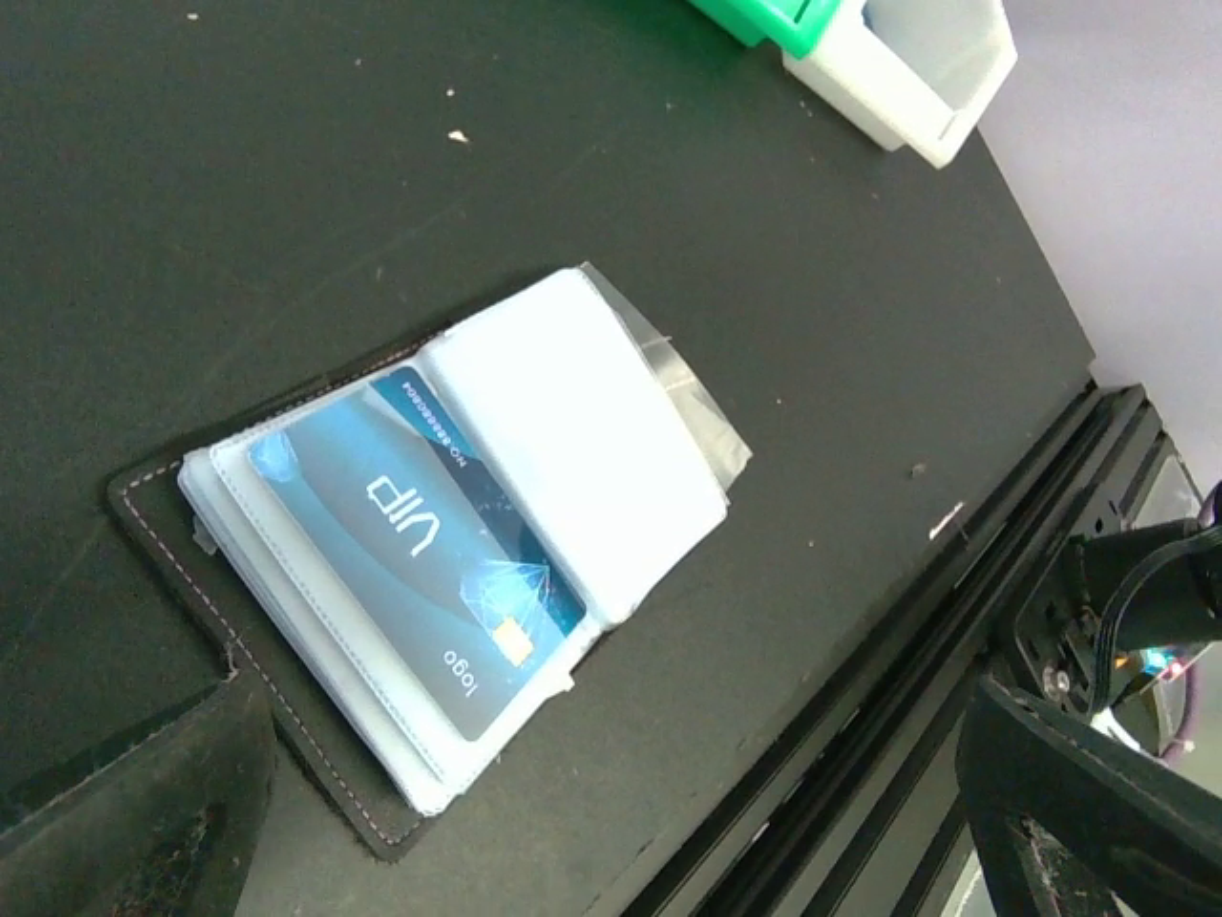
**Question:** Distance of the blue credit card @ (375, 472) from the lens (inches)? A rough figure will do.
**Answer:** 7 in

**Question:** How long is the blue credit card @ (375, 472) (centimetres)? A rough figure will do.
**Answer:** 8 cm

